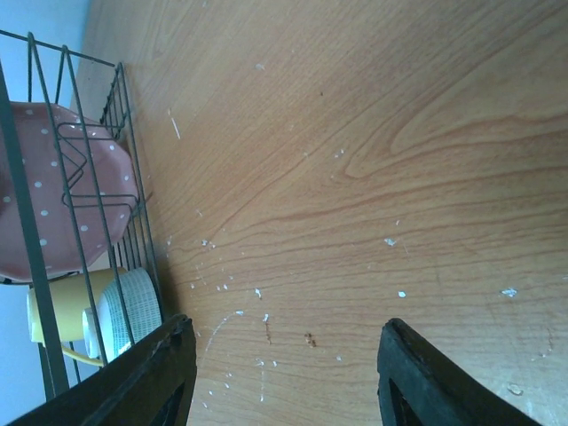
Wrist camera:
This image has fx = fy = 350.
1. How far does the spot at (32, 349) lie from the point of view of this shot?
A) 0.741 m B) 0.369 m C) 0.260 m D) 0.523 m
A)
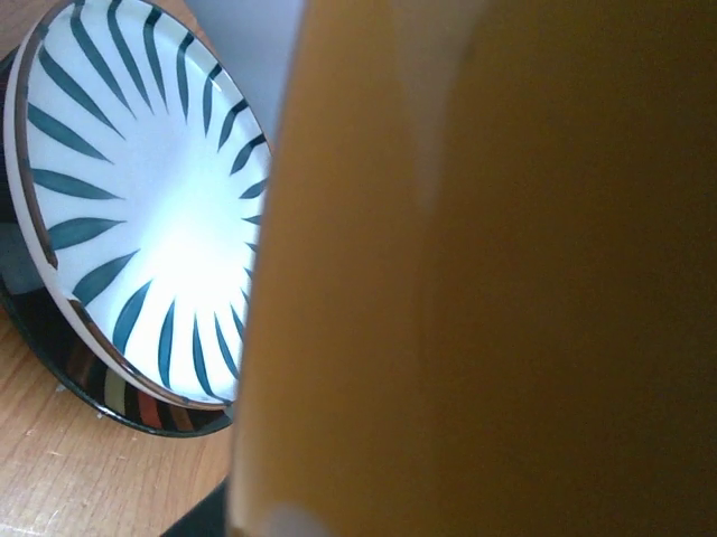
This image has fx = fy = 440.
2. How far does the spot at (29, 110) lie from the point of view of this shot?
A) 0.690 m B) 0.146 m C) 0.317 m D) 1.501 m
B)
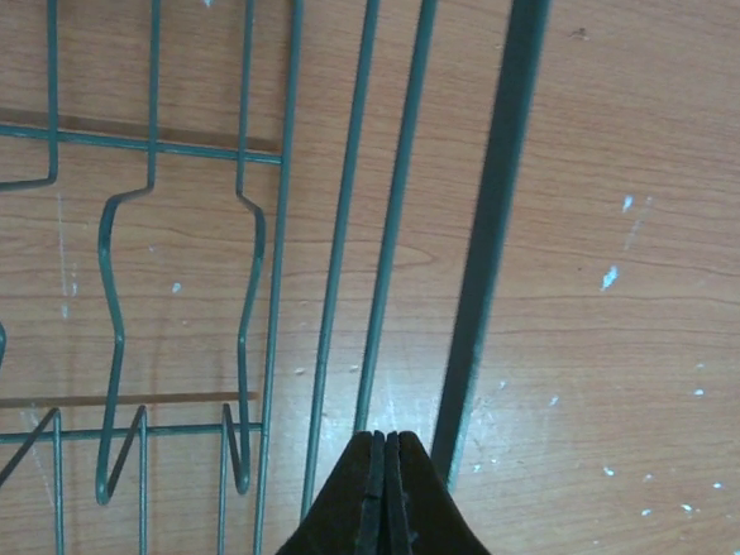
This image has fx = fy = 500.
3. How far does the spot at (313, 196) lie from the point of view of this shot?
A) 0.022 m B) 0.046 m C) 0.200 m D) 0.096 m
C)
